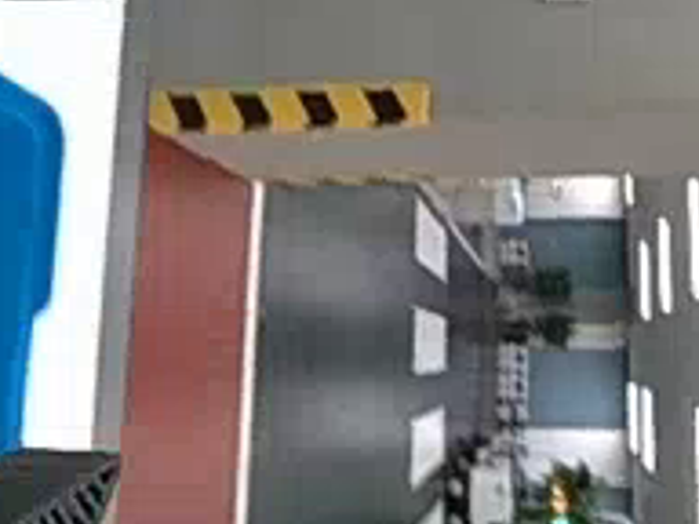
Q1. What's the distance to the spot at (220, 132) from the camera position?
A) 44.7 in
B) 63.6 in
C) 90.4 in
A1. C

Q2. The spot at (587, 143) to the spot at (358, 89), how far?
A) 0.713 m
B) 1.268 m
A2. A

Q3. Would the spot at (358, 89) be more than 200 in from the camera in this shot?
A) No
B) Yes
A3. A

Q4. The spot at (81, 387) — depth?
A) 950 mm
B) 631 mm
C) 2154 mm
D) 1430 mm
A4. B

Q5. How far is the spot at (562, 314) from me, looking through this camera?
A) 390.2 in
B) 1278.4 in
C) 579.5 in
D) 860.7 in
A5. A

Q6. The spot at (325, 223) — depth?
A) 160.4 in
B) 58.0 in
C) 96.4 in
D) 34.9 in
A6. A

